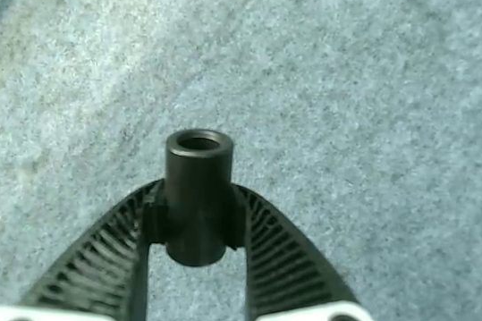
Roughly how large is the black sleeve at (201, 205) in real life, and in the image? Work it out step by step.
True span ≈ 3.9 cm
Endpoints: (201, 129), (201, 266)
Span in pixels = 266 − 129 = 137 px
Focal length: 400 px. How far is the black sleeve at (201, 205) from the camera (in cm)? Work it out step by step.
Depth = focal length × true span ÷ span in pixels = 400 × 3.9 ÷ 137 = 11.4 cm
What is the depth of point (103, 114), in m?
0.203
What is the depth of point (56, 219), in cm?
19.9
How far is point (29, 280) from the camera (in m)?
0.197
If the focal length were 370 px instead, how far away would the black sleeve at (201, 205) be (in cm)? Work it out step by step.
Depth = focal length × true span ÷ span in pixels = 370 × 3.9 ÷ 137 = 10.5 cm
